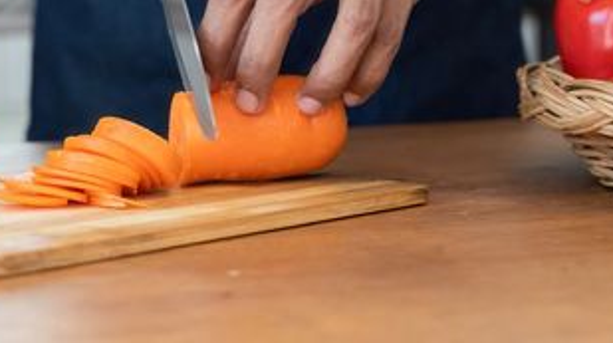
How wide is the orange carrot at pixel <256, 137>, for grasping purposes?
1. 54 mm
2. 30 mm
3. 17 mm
1. 54 mm
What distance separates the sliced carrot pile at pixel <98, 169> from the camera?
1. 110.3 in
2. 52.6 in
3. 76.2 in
2. 52.6 in
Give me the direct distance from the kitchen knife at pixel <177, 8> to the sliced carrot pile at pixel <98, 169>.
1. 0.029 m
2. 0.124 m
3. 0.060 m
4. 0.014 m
2. 0.124 m
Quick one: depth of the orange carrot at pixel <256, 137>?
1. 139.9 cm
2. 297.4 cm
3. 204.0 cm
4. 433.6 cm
1. 139.9 cm
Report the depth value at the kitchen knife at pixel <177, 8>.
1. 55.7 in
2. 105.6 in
1. 55.7 in
